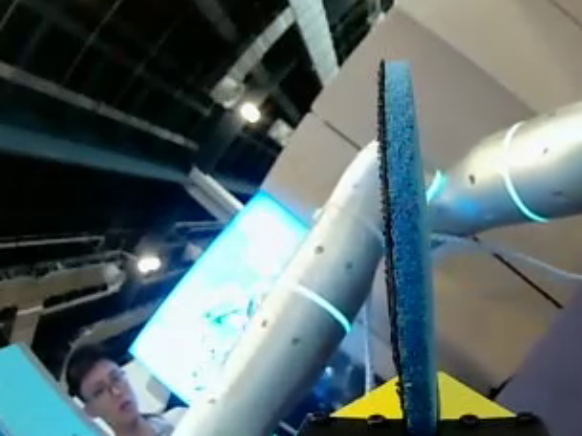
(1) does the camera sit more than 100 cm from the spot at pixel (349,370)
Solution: Yes.
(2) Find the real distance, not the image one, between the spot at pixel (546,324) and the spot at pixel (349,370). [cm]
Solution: 114.2 cm.
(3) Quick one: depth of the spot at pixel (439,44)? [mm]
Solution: 1703 mm.
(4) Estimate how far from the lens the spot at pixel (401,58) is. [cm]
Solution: 179.1 cm.
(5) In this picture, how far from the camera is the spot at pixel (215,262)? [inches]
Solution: 74.0 in.
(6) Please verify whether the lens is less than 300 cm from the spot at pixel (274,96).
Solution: No.
